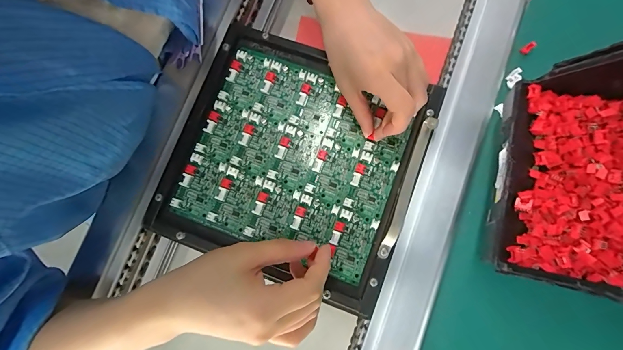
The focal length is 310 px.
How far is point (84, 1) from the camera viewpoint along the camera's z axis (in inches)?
7.82

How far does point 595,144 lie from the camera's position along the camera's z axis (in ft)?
0.737

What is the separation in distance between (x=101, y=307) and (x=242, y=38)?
276 millimetres

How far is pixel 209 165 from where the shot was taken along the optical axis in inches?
12.32

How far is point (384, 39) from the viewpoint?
0.237 metres

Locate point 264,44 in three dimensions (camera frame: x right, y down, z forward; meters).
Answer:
(-0.050, -0.139, 0.331)

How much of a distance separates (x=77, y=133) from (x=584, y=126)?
35.4 cm

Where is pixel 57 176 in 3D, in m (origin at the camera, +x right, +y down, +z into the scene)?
(-0.167, 0.001, 0.203)

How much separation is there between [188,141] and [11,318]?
7.28 inches

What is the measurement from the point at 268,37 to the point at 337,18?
0.095m

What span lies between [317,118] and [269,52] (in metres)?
0.089

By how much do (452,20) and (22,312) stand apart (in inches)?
23.67

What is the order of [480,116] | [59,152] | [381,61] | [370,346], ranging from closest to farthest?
[59,152] → [381,61] → [370,346] → [480,116]

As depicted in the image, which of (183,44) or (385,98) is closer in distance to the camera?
(385,98)

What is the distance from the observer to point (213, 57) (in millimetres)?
332

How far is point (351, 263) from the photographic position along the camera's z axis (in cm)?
28.7

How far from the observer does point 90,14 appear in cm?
20.4

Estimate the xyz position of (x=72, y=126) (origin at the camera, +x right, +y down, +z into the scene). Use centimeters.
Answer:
(-15.3, -3.1, 19.9)

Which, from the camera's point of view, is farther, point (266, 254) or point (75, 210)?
point (75, 210)

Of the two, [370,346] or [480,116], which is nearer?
[370,346]

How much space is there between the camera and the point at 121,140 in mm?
244

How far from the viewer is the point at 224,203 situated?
305 millimetres

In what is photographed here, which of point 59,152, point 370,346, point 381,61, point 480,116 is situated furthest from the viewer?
point 480,116
